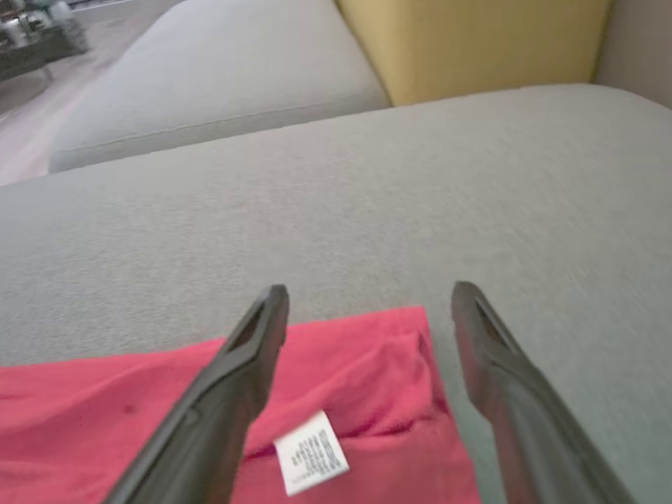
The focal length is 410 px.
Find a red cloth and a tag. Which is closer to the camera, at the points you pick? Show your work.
Red cloth: at (3, 443), depth: about 19.9 cm
Tag: at (308, 449), depth: about 17.5 cm
Depths: 17.5 < 19.9
Answer: tag
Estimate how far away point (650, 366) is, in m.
0.211
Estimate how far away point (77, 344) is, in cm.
25.2
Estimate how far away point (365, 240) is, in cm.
29.3
